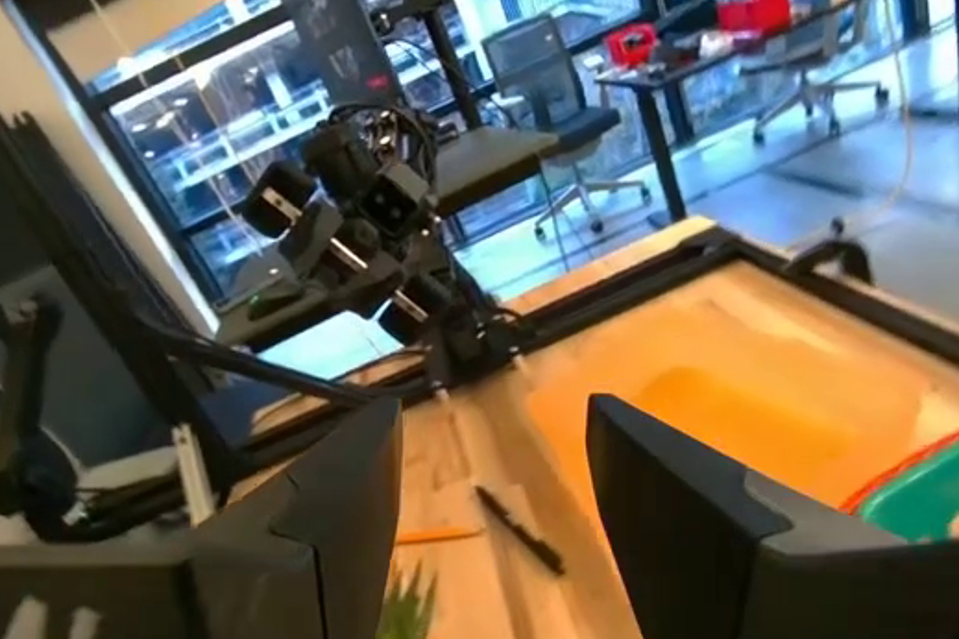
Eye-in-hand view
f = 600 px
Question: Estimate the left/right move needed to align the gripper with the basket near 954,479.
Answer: Right: 26.4 centimeters.

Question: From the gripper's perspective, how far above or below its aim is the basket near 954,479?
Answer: Down: 13.9 centimeters.

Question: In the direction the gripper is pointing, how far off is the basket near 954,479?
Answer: Around 17.4 centimeters.

